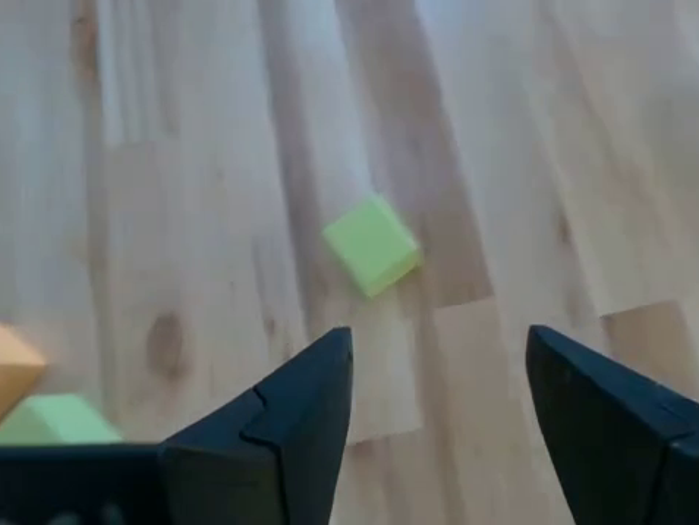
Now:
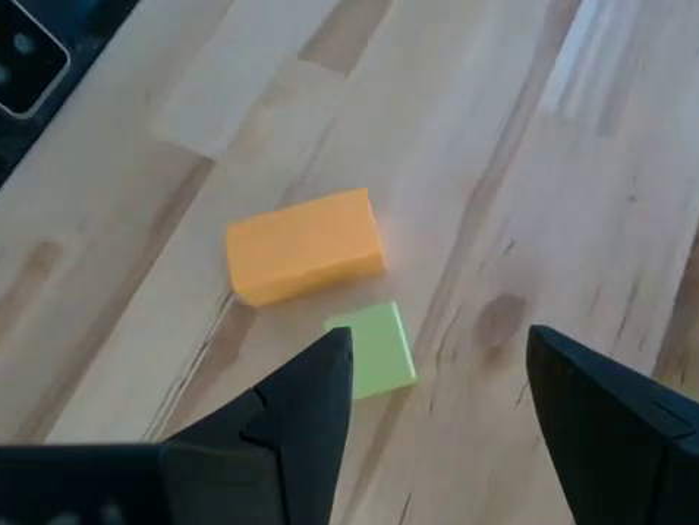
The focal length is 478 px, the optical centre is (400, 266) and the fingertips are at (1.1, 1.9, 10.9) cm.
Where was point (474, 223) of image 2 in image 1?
[102, 283]
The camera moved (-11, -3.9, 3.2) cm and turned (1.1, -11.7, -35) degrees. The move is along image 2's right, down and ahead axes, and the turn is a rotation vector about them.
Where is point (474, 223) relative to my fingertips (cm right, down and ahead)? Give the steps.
In image 1: (102, 283)
Lens distortion: small
Without the rotation = (102, 283) rotated by (-1.1, 11.7, 35) degrees = (255, 159)
Shift in x = 255 − 474 = -219 px
Pixels from centre = 255 − 400 = -145 px
Depth = (focal length × move right − pixels from centre × move ahead) / shift = (478 × (-11) − (-145) × 3.2) / (-219) = (-5258 − (-464)) / (-219) = -4794 / (-219) = 21.9 cm
Right of the camera = (x − centre x) × depth / focal length = (474 − 400) × 21.9 / 478 = 3.4 cm
Down from the camera = (y − centre y) × depth / focal length = (223 − 266) × 21.9 / 478 = -2.0 cm
From the fingertips = (right, down, depth) − fingertips = (3.4, -2.0, 21.9) − (1.1, 1.9, 10.9) = (2.3, -3.9, 11.0) cm
Between the fingers? no
